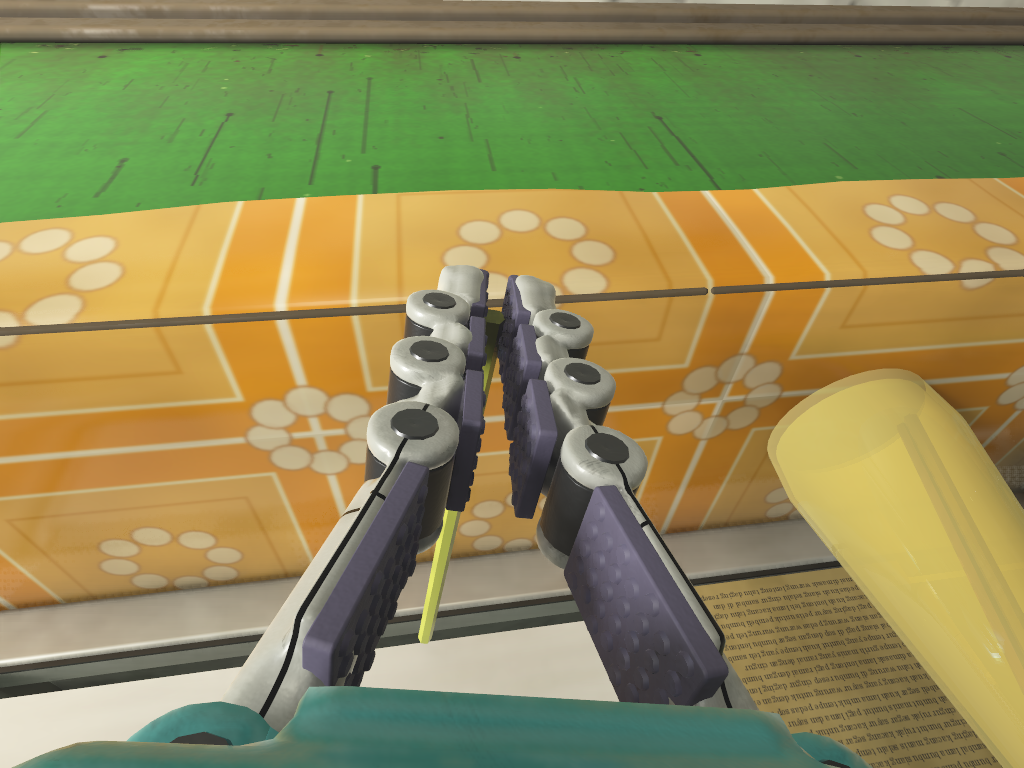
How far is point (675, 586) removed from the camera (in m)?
0.076

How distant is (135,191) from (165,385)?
27.0 centimetres

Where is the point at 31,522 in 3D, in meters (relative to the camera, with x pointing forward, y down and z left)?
(0.278, 0.068, 0.237)

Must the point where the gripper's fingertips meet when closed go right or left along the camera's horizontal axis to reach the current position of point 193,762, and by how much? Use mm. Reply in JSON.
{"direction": "left", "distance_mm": 16}

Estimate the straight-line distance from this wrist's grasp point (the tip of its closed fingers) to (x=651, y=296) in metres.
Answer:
0.108

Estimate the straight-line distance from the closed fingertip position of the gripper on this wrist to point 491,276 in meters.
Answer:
0.089

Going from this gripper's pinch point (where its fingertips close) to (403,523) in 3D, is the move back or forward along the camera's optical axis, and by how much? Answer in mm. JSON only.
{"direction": "back", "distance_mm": 72}

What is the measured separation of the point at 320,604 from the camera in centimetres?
6.3

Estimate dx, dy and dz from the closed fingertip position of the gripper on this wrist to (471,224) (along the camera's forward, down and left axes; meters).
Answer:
(0.108, -0.060, 0.014)

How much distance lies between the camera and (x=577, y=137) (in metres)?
0.516

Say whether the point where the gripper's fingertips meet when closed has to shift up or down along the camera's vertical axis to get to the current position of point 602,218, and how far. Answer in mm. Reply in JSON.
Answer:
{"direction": "up", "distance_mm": 65}

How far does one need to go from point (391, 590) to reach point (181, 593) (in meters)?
0.328

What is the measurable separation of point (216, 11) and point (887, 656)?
90.0 cm

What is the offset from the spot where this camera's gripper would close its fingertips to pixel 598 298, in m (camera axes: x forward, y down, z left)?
(0.082, -0.022, -0.040)

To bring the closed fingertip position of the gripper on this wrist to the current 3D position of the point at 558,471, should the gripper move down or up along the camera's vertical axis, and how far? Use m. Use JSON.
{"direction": "down", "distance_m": 0.028}

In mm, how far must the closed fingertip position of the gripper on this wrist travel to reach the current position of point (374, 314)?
87

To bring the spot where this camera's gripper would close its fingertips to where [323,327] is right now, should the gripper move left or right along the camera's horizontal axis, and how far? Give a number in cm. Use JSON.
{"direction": "left", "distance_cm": 6.9}

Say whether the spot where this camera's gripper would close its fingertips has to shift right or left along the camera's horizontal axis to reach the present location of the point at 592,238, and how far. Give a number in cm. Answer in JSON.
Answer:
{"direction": "right", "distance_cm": 4.1}

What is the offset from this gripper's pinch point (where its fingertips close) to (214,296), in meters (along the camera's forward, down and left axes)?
(0.067, -0.021, 0.109)

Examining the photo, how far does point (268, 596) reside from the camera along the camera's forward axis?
340 mm
